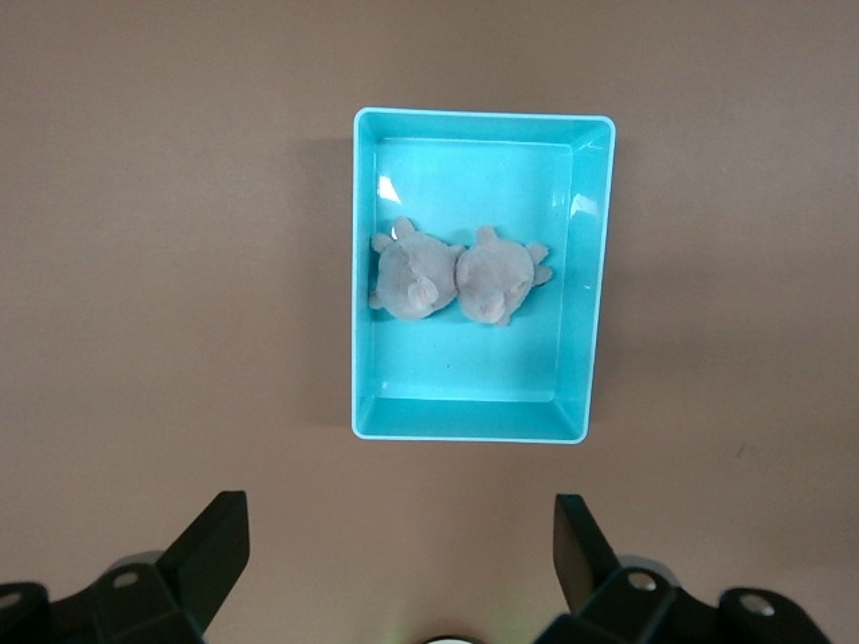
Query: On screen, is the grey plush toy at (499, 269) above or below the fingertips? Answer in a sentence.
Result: In the shot, the grey plush toy at (499, 269) is above the fingertips.
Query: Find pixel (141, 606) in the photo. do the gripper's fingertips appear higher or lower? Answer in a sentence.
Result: The gripper's fingertips are higher in the photo.
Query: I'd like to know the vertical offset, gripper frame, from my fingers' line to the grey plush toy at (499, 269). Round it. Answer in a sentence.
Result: In the tool frame, the up-or-down offset from the tool line to the grey plush toy at (499, 269) is 9 centimeters up.
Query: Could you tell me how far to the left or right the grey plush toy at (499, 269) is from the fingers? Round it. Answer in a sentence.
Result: The lateral offset of the grey plush toy at (499, 269) from the gripper fingertips is 8 centimeters to the right.
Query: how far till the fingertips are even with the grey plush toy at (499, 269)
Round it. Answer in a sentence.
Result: The axial distance from the jaws to the grey plush toy at (499, 269) is 38 centimeters.
